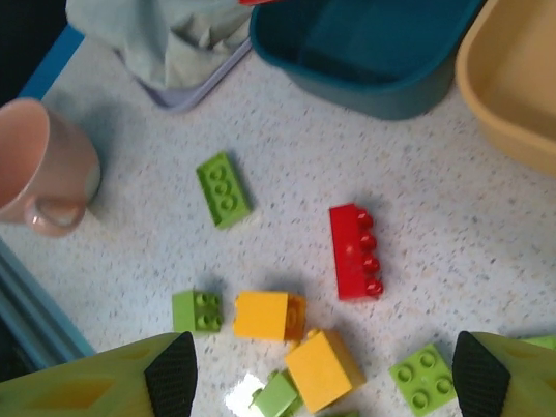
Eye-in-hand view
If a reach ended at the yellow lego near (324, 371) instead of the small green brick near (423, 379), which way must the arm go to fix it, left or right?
right
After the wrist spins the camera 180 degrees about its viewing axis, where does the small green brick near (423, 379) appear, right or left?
left
